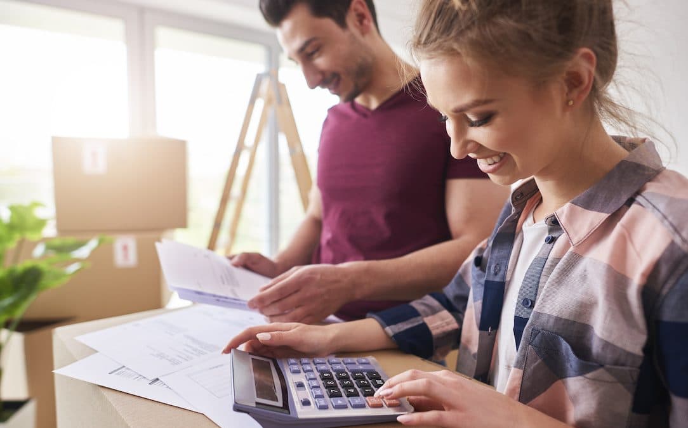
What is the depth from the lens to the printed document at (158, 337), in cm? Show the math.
Opposite edges: (77, 339), (263, 320)
True size parallel to the image plane ~ 28.4 cm
Size in pixels = sqrt((263 - 77)**2 + (339 - 320)**2) = 187 px
Focal length ~ 470 px
Distance = focal length * true size / size in pixels = 470 * 28.4 / 187 = 71.4 cm
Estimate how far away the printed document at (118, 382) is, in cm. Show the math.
Opposite edges: (54, 370), (197, 410)
True size parallel to the image plane ~ 18.2 cm
Size in pixels = sqrt((197 - 54)**2 + (410 - 370)**2) = 148 px
Distance = focal length * true size / size in pixels = 470 * 18.2 / 148 = 57.8 cm
